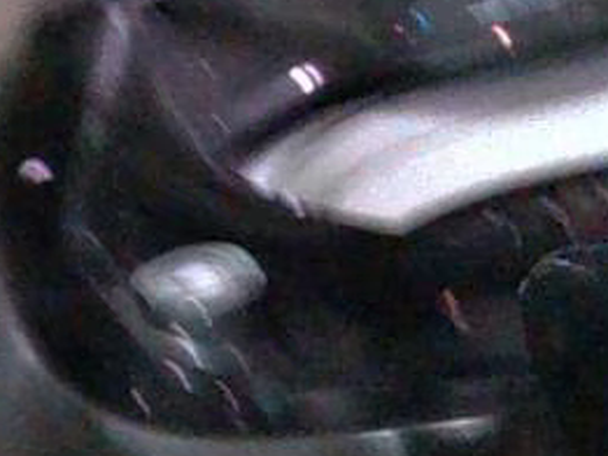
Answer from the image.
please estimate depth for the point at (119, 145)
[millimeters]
283 millimeters
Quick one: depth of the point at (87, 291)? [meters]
0.194 meters
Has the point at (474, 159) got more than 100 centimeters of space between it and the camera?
No
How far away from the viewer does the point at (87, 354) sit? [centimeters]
17.5 centimeters
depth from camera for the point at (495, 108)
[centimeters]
58.6 centimeters
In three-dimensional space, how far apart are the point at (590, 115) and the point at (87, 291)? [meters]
0.476 meters
